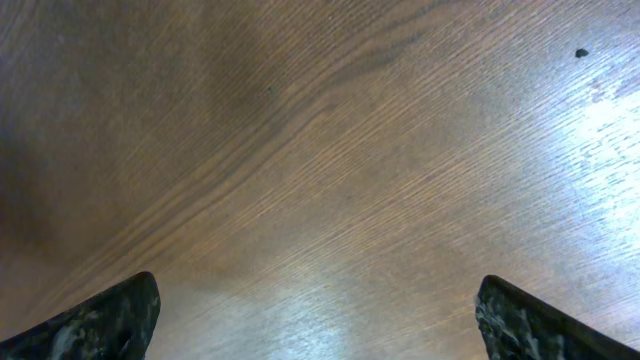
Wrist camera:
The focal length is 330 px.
- range to the surface at (586, 181): 7.4 inches.
- the surface at (620, 85) to the surface at (396, 180) dist: 4.9 inches.
- the surface at (537, 151) distance from lens: 7.3 inches.
- range to the surface at (622, 204): 7.4 inches.
- measured depth of the surface at (620, 85): 6.5 inches.
- camera-to-surface at (394, 220) distance: 8.7 inches.
